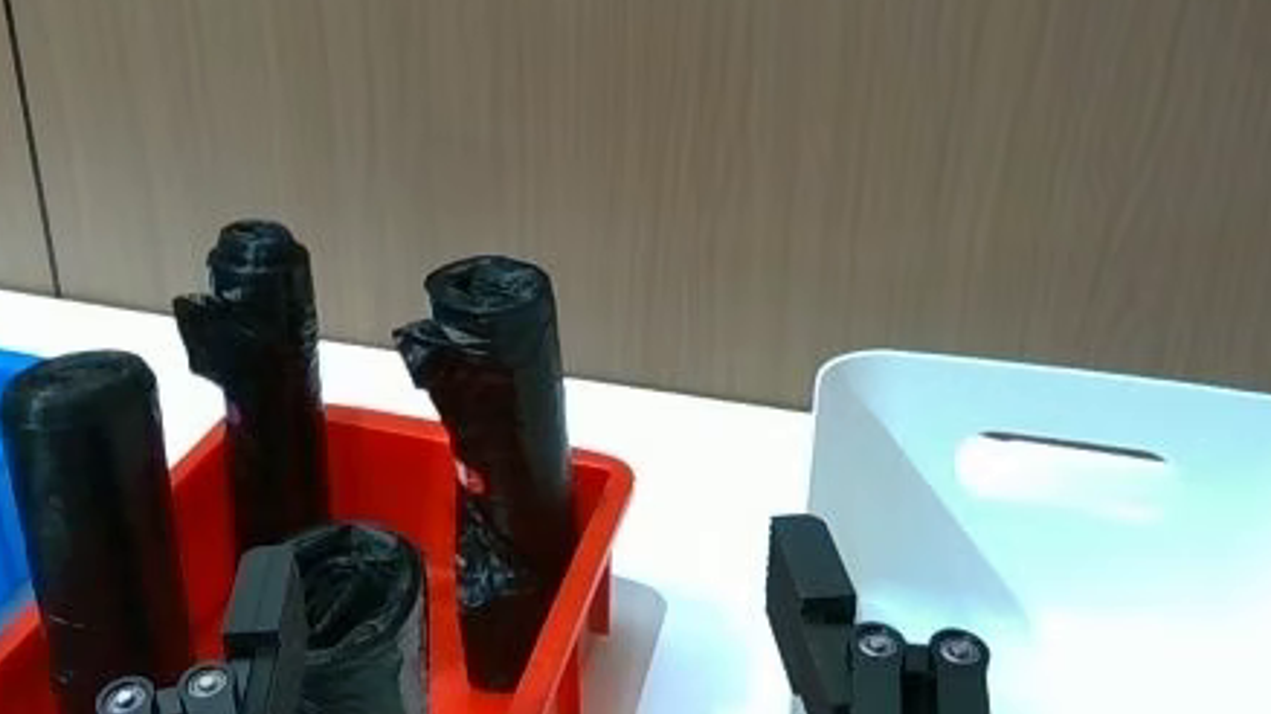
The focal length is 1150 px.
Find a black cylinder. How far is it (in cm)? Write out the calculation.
Location: (85, 436)
Opposite edges: (35, 597), (182, 576)
Apparent span = √((182 − 35)² + (597 − 576)²) = 148 px
Actual span ≈ 4.3 cm
Distance from the camera = focal length × actual span ÷ apparent span = 1150 × 4.3 ÷ 148 = 33.4 cm
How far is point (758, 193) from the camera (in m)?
0.590
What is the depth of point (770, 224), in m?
0.595
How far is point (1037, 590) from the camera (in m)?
0.454
